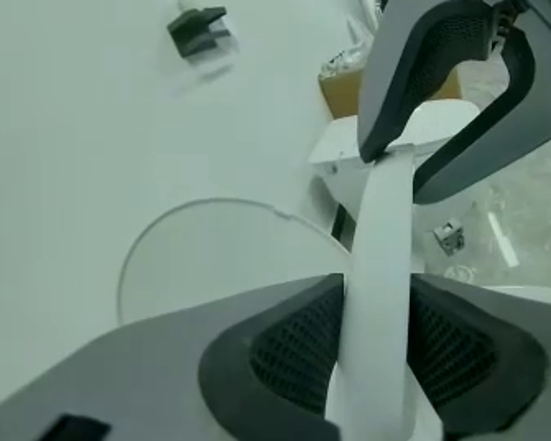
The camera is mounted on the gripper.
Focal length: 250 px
Q: What distance separates the spot at pixel 471,92 from the camera?
A: 409cm
B: 242cm
C: 85cm
D: 143cm
A: D: 143cm
Q: If you measured from the camera, would the spot at pixel 229,188 or the spot at pixel 272,183 be closer?
A: the spot at pixel 229,188
B: the spot at pixel 272,183
A: A: the spot at pixel 229,188
Q: Depth to the spot at pixel 316,186, please.
A: 27cm
B: 56cm
C: 117cm
D: 13cm
A: C: 117cm
